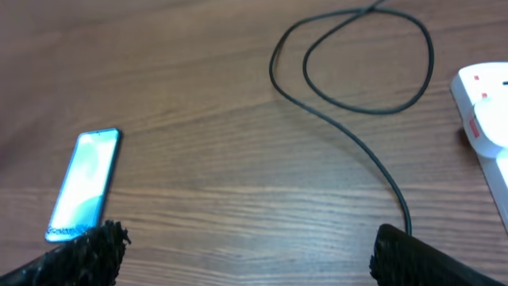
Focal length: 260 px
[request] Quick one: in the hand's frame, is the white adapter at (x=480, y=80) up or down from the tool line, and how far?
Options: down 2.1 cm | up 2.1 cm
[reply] up 2.1 cm
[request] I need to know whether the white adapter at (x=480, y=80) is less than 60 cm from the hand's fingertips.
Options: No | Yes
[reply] Yes
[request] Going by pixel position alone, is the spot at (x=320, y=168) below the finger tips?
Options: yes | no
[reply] no
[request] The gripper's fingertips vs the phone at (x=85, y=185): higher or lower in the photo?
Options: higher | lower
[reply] lower
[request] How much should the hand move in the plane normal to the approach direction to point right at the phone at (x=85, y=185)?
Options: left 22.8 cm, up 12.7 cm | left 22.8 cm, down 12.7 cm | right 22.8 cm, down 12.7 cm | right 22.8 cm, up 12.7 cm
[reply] left 22.8 cm, down 12.7 cm
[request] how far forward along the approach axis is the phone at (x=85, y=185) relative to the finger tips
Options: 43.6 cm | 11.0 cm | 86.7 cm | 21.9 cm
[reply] 21.9 cm
